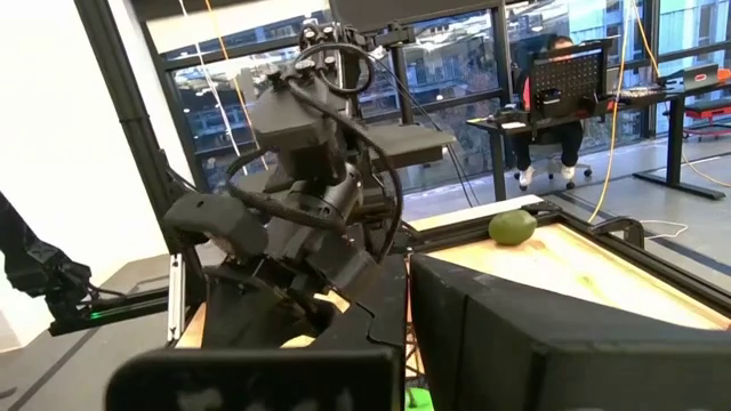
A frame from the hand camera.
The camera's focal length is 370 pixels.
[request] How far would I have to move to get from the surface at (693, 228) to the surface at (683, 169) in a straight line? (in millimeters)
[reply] Around 1123 mm.
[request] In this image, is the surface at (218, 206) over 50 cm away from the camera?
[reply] No.
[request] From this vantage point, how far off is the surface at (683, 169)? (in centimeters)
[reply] Around 299.1 cm.
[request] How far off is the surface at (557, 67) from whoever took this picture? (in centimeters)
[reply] Around 206.8 cm.
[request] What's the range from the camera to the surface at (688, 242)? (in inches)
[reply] Around 81.1 in.
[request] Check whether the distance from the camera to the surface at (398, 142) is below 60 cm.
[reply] No.
